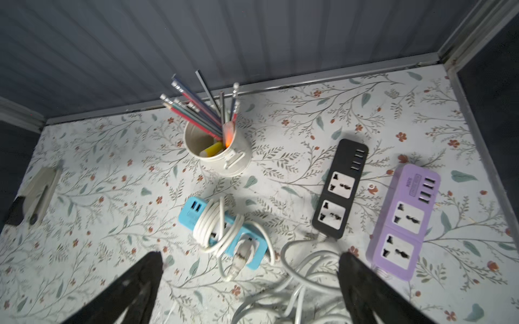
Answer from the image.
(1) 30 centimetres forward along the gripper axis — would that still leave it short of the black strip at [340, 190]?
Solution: No
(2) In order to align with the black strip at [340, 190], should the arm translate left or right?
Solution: Right
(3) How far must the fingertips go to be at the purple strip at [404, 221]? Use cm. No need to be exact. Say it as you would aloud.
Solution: Twenty-eight centimetres
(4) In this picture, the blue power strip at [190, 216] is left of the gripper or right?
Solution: Left
